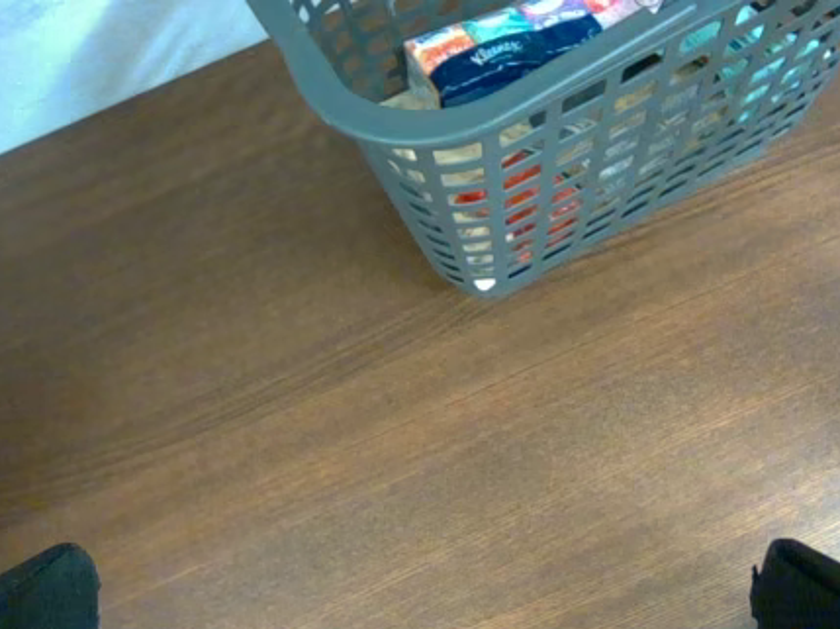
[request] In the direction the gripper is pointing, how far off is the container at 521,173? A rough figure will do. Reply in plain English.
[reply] Counting only the direction the gripper points, the container at 521,173 is ahead of the jaw tips by 31 centimeters.
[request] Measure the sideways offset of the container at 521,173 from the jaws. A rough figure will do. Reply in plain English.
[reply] The arm's lateral step to align the jaws with the container at 521,173 is 4 centimeters right.
